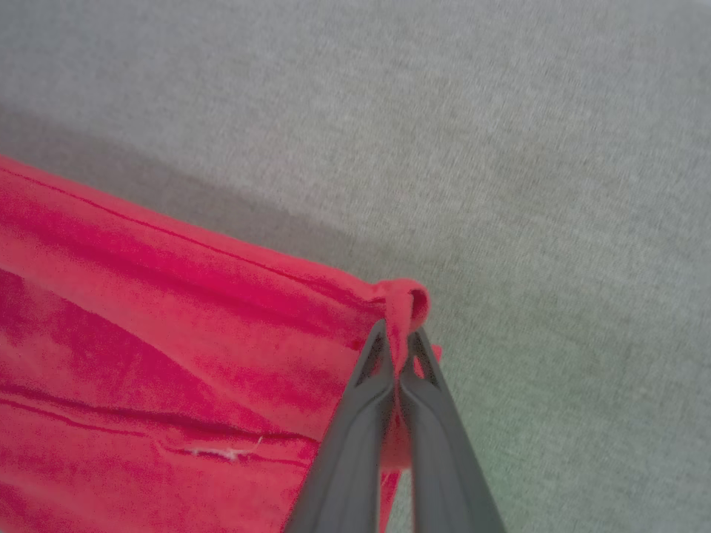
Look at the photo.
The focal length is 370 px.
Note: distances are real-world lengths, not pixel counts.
**Question:** How far off is the spot at (180, 42) from the spot at (710, 289)? Reply in plain English.
**Answer:** It comes to 29.2 centimeters.

**Question:** The spot at (152, 295) and the spot at (85, 103): which one is nearer to the camera? Reply in plain English.
**Answer:** the spot at (152, 295)

**Question:** Quick one: depth of the spot at (710, 289)? Reply in plain English.
**Answer:** 14.5 centimeters or so.

